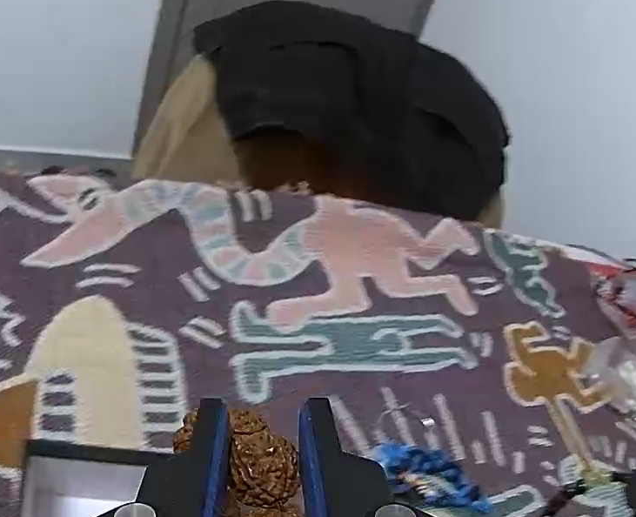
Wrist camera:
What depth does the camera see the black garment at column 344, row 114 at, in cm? 69.6 cm
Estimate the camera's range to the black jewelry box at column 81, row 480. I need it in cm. 23.9 cm
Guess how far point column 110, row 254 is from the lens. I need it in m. 0.417 m
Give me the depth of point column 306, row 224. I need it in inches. 20.2 in
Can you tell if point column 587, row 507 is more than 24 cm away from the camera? Yep
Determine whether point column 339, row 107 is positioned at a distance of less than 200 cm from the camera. Yep
